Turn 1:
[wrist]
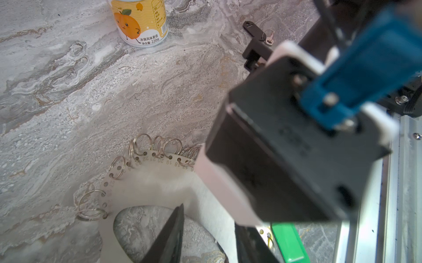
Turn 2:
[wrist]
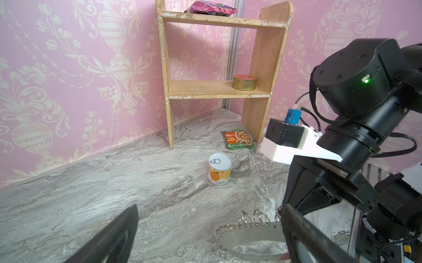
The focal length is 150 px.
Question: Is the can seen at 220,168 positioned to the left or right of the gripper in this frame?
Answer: right

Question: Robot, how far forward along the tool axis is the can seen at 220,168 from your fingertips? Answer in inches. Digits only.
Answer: 11.3

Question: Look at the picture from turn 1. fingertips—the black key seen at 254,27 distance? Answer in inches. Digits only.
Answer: 11.1

